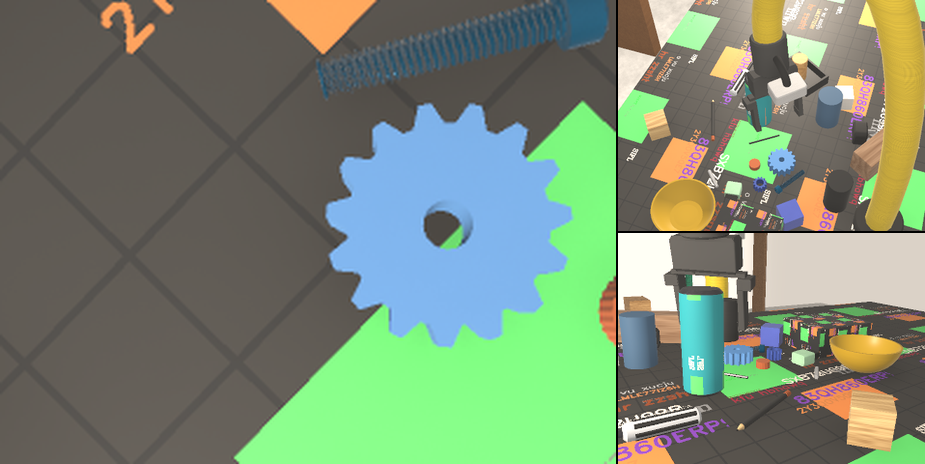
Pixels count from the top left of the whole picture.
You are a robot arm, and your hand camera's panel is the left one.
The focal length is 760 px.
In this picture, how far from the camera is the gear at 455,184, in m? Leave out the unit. 0.173
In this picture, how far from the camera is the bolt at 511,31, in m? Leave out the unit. 0.183
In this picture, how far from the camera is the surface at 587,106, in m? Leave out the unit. 0.191
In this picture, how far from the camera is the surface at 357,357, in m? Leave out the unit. 0.190
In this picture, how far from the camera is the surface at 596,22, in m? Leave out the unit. 0.179
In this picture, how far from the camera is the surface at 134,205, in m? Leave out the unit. 0.199
